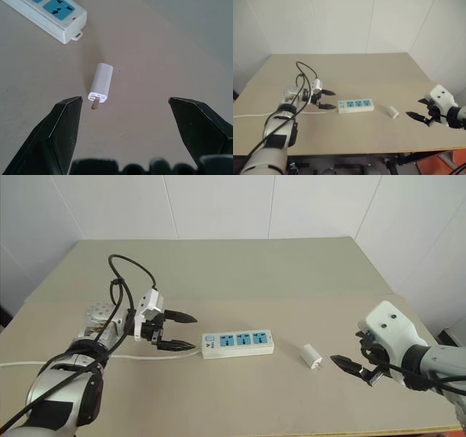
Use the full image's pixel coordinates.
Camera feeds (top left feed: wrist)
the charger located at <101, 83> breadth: 2.4 cm.
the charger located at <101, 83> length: 6.8 cm.
